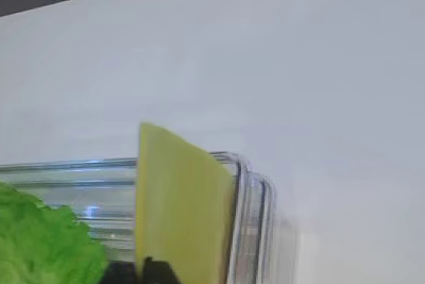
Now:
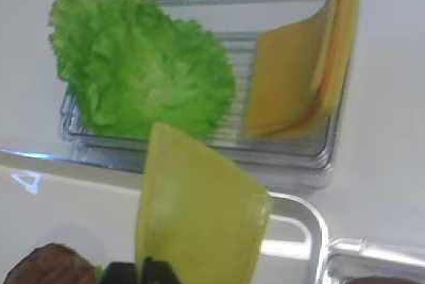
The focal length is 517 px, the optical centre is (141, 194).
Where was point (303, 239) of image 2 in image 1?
out of view
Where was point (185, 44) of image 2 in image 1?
[56, 242]
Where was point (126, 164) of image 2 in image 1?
out of view
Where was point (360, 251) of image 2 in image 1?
out of view
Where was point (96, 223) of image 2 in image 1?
out of view
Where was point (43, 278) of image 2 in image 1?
out of view
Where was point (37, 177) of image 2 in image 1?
out of view
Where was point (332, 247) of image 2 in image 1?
out of view
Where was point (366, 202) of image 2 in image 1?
out of view
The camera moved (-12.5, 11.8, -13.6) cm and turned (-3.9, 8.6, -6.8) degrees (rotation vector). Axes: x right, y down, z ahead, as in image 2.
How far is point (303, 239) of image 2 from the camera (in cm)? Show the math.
Same point in image 1: out of view, so can't triangulate
Depth ≈ 36.1 cm
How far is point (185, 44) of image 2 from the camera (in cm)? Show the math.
Same point in image 1: (56, 242)
Lens distortion: small
Without the rotation = (56, 242) rotated by (3.9, -8.6, 6.8) degrees = (-29, 192)
Shift in x = -29 − 185 = -214 px
Pixels from centre = -29 − 141 = -170 px
Depth = (focal length × move right − pixels from centre × move ahead) / shift = (517 × (-12.5) − (-170) × (-13.6)) / (-214) = (-6462.5 − 2312) / (-214) = -8774.5 / (-214) = 41.0 cm
